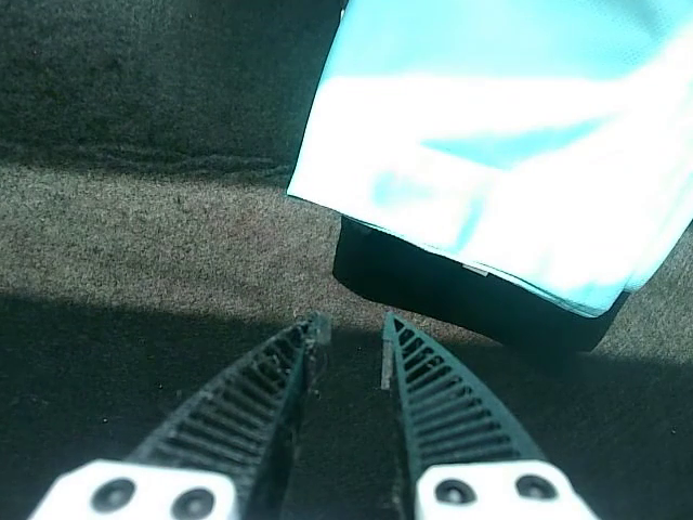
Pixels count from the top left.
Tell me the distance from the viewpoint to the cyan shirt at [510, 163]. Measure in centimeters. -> It's 20.6 centimeters away.
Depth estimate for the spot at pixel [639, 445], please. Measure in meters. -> Approximately 0.299 meters.
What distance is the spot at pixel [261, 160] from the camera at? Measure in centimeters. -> The camera is 27.7 centimeters from the spot at pixel [261, 160].
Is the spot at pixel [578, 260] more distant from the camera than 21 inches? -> no
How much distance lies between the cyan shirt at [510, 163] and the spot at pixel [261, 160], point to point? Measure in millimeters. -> Close to 137 millimeters.
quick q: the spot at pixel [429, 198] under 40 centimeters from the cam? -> yes
